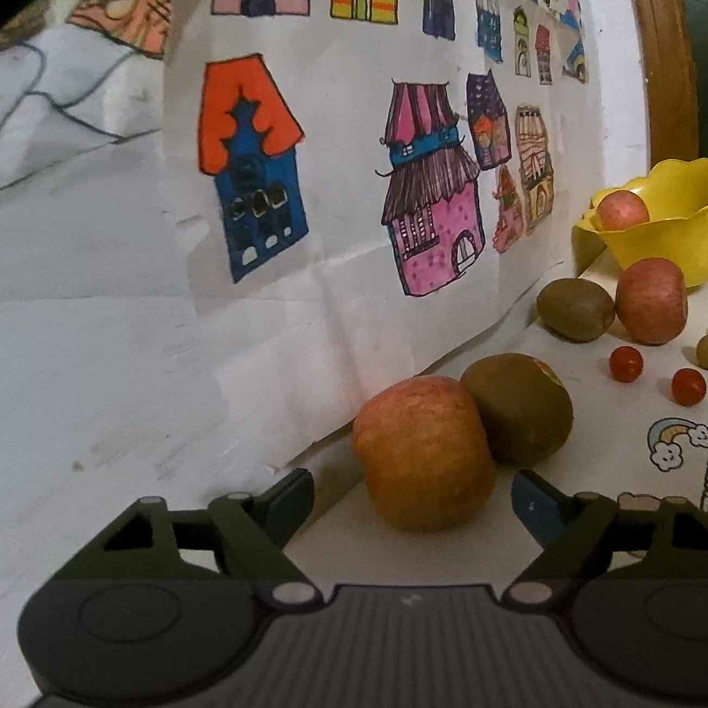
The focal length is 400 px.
[request] From this photo, how wide is the apple at 419,443 (cm)? Format: JSON
[reply] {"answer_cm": 5}
[request] In this picture, how far from the camera is the apple at 419,443 (cm)? Format: JSON
[reply] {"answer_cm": 15}
[request] Depth to the small kiwi at 577,308, please. (in cm) Format: JSON
[reply] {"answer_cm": 29}
[request] How far would I have to move to get from the small kiwi at 577,308 to the apple at 419,443 in a straight line (cm)? Format: JSON
[reply] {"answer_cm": 20}
